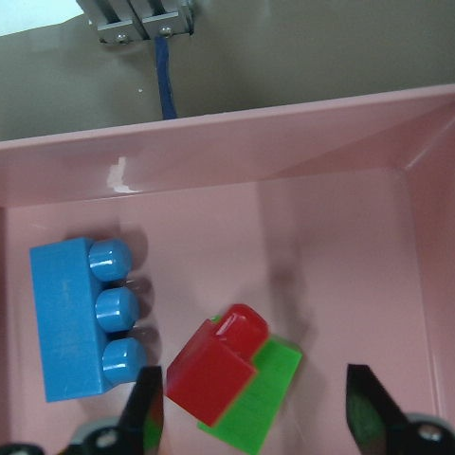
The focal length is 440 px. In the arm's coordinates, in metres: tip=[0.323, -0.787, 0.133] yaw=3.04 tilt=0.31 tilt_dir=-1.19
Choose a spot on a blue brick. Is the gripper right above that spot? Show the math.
Blue brick: at (74, 341)
Where the gripper would land: (267, 358)
Offset right in the picture ≈ -0.116 m
Offset up in the picture ≈ 0.011 m
Picture right, in the arm's axes = (cos(yaw), sin(yaw)) = (cos(3.04), sin(3.04)) = (-0.995, 0.101)
Picture up, in the arm's axes = (-sin(yaw), cos(yaw)) = (-0.101, -0.995)
Move = offset right · picture right + offset up · picture up = -0.116 · (-0.995, 0.101) + 0.011 · (-0.101, -0.995) = (0.114, -0.023) m
Goal = tip + move = (0.323, -0.787) + (0.114, -0.023) = (0.437, -0.810) m
Length of the move = √(0.114² + (-0.023)²) = 0.116 m
Lined up (within 0.02 m)? 0.116 ≥ 0.02, so no
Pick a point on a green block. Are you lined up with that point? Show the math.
Green block: at (243, 427)
Where the gripper would land: (267, 358)
Offset right in the picture ≈ -0.015 m
Offset up in the picture ≈ -0.037 m
Picture right, in the arm's axes = (cos(yaw), sin(yaw)) = (cos(3.04), sin(3.04)) = (-0.995, 0.101)
Picture up, in the arm's axes = (-sin(yaw), cos(yaw)) = (-0.101, -0.995)
Move = offset right · picture right + offset up · picture up = -0.015 · (-0.995, 0.101) + (-0.037) · (-0.101, -0.995) = (0.019, 0.035) m
Goal = tip + move = (0.323, -0.787) + (0.019, 0.035) = (0.342, -0.752) m
Length of the move = √(0.019² + 0.035²) = 0.040 m
Lined up (within 0.02 m)? 0.040 ≥ 0.02, so no
